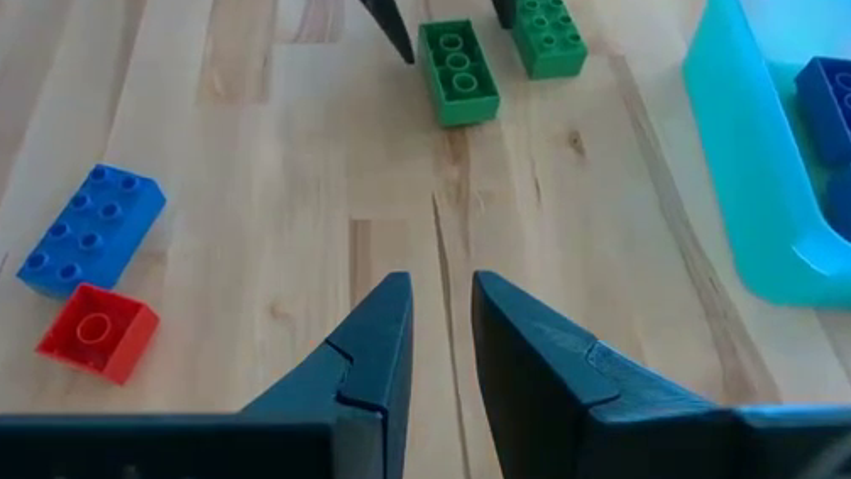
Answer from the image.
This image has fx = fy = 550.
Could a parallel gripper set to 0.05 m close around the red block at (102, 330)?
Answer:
yes
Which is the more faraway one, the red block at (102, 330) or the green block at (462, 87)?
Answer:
the green block
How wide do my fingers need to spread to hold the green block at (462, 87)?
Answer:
0.035 m
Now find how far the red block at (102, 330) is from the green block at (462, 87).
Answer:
0.213 m
